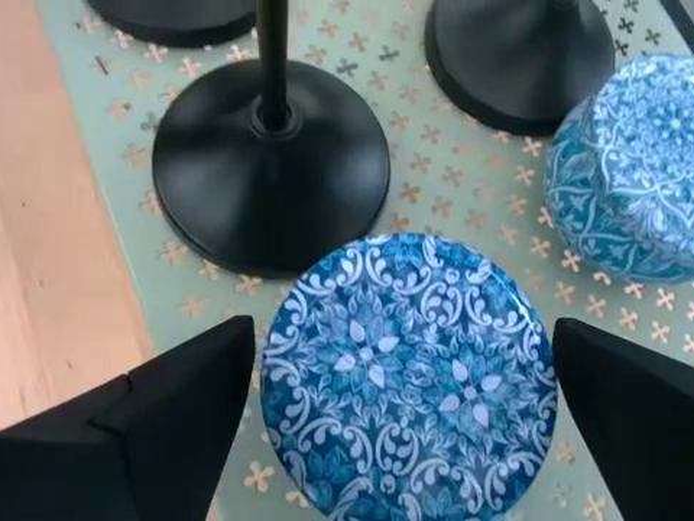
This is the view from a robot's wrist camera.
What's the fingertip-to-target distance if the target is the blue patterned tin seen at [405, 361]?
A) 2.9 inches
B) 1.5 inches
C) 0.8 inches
C

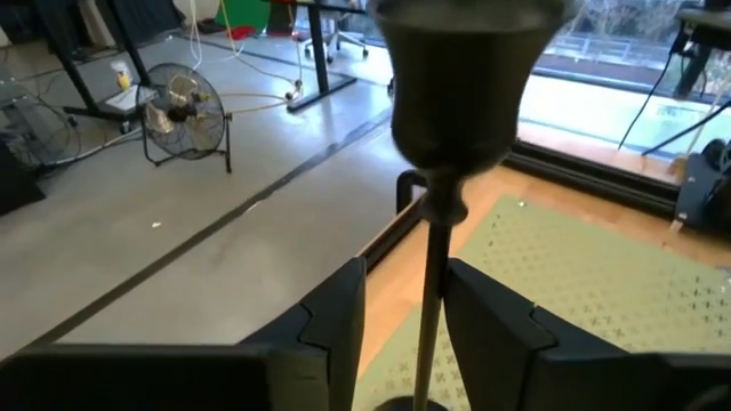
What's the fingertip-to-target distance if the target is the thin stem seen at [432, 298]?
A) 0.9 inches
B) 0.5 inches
B

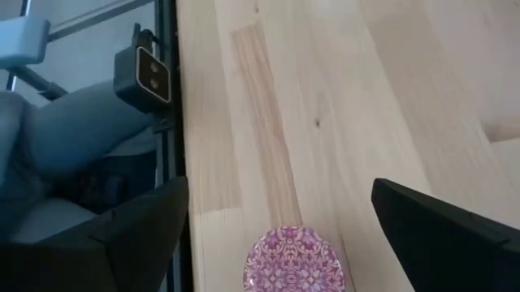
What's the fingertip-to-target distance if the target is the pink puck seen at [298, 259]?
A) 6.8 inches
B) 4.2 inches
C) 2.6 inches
C

